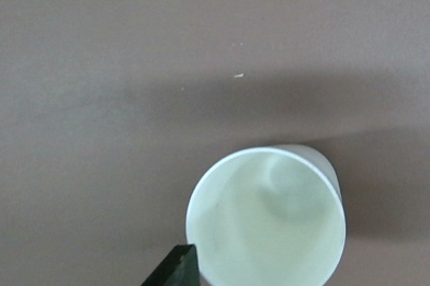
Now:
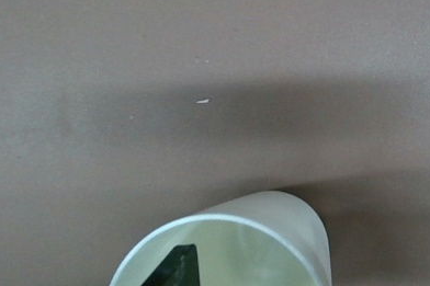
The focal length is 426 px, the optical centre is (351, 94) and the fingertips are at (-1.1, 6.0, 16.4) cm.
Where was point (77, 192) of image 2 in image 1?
[141, 147]
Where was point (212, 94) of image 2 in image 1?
[245, 70]
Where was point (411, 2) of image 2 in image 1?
out of view
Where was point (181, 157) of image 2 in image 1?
[222, 120]
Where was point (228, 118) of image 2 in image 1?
[258, 91]
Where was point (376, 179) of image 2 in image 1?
[375, 137]
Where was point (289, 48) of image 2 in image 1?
[305, 34]
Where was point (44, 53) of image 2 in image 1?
[112, 38]
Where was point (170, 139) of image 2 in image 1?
[213, 106]
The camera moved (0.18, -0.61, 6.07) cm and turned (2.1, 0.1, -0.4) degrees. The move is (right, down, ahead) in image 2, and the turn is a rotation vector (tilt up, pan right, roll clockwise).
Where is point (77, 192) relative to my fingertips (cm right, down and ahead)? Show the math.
In image 1: (141, 147)
Lens distortion: small
With the camera's turn undone = (141, 147) rotated by (-2.1, -0.1, 0.4) degrees = (139, 162)
Parallax in x = 139 - 77 = 62 px
Pixels from centre = 139 - 351 = -212 px
Depth = (focal length · move right - pixels from centre · move ahead) / parallax = (426 · 0.18 - (-212) · 6.07) / 62 = (76.68 - (-1286.84)) / 62 = 1363.52 / 62 = 22.0 cm
Right of the camera ≈ -14.3 cm
Down from the camera ≈ 5.1 cm
From the fingertips = (right, down, depth) - fingertips = (-14.3, 5.1, 22.0) - (-1.1, 6.0, 16.4) = (-13.2, -0.9, 5.6) cm
Between the fingers? no
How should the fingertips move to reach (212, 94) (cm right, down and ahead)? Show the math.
In image 1: (245, 70)
Lens distortion: small
With the camera's turn undone = (245, 70) rotated by (-2.1, -0.1, 0.4) degrees = (244, 85)
Parallax in x = 244 - 212 = 32 px
Pixels from centre = 244 - 351 = -107 px
Depth = (focal length · move right - pixels from centre · move ahead) / parallax = (426 · 0.18 - (-107) · 6.07) / 32 = (76.68 - (-649.49)) / 32 = 726.17 / 32 = 22.7 cm
Right of the camera = (x - centre x) · depth / focal length = (212 - 351) · 22.7 / 426 = -7.4 cm
Down from the camera = (y - centre y) · depth / focal length = (94 - 94) · 22.7 / 426 = 0.0 cm
From the fingertips = (right, down, depth) - fingertips = (-7.4, 0.0, 22.7) - (-1.1, 6.0, 16.4) = (-6.3, -6.0, 6.3) cm
Between the fingers? no
